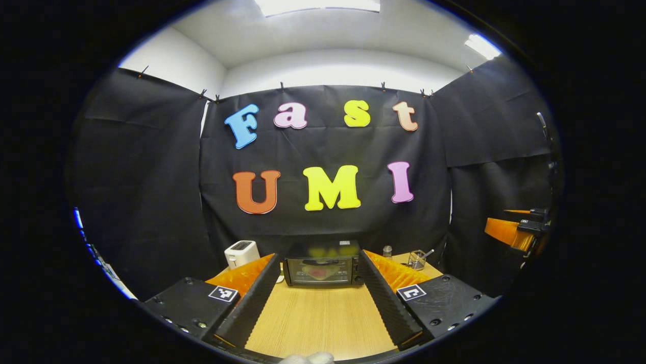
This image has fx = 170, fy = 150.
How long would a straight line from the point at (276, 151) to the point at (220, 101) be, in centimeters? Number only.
70.9
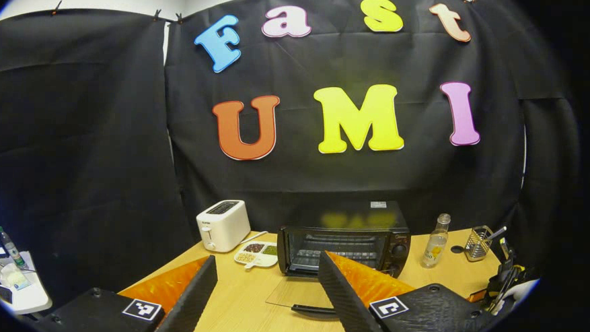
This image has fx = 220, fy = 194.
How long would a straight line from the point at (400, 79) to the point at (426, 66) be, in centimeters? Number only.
15.1
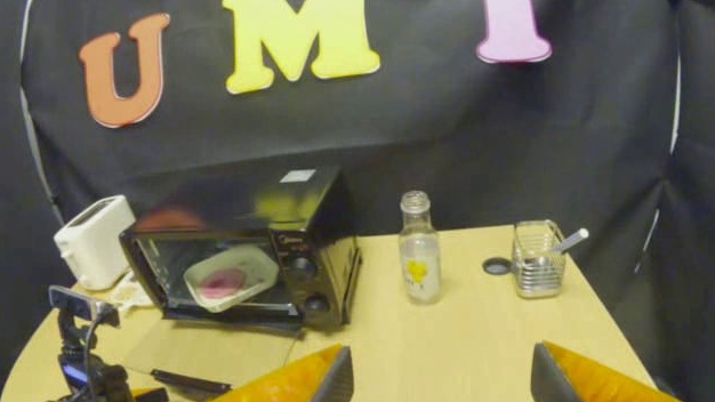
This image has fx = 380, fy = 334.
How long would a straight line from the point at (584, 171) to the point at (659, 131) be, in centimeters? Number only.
24.0
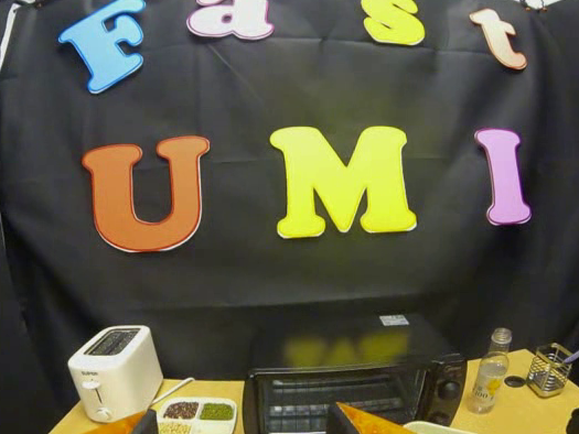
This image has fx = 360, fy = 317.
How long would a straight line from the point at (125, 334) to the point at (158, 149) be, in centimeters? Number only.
46.0
